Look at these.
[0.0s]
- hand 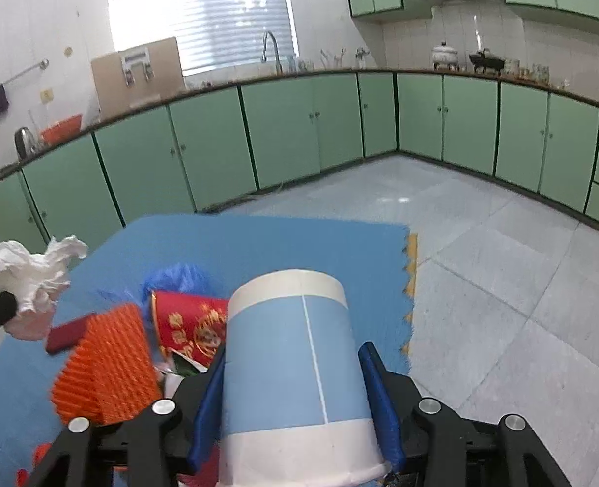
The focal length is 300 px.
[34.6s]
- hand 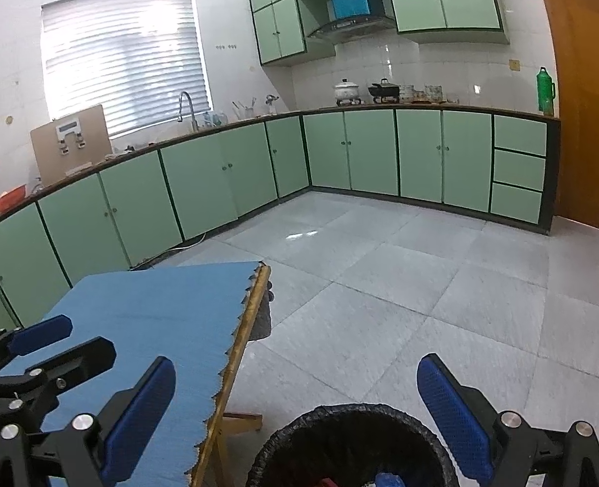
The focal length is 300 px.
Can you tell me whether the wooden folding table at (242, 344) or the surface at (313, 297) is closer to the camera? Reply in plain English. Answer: The wooden folding table at (242, 344) and the surface at (313, 297) differ in depth, and the closer of them is the wooden folding table at (242, 344).
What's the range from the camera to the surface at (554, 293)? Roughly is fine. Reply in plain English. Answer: In this image, the depth of the surface at (554, 293) is roughly 1.0 m.
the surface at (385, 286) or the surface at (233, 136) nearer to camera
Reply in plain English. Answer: Depth-wise, of the surface at (385, 286) and the surface at (233, 136), the nearer is the surface at (385, 286).
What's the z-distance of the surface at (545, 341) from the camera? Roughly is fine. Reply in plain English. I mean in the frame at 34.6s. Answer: The distance between the lens and the surface at (545, 341) is 0.8 m.
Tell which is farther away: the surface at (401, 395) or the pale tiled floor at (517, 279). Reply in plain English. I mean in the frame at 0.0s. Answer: Between the surface at (401, 395) and the pale tiled floor at (517, 279), the greater distance from the camera belongs to the pale tiled floor at (517, 279).
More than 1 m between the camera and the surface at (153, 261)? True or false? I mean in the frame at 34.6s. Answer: True
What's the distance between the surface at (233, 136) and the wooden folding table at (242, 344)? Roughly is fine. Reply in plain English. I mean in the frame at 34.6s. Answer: The straight-line distance between the surface at (233, 136) and the wooden folding table at (242, 344) is 2.0 m.
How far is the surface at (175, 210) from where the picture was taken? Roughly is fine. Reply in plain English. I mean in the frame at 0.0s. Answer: The distance between the lens and the surface at (175, 210) is 1.7 m.
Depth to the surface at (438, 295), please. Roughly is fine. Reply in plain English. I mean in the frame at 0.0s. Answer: Along the camera's viewing axis, the surface at (438, 295) is 1.0 m out.
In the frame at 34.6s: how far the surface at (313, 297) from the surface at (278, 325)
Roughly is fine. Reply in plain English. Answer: Between the surface at (313, 297) and the surface at (278, 325), the distance is 0.2 m.
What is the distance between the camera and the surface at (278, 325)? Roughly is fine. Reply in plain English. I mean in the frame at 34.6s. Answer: The surface at (278, 325) sits 1.2 m from the camera.
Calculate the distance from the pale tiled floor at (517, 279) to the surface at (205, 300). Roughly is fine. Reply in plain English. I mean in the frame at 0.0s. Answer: Measured in 3D, the distance from the pale tiled floor at (517, 279) to the surface at (205, 300) is 1.2 m.
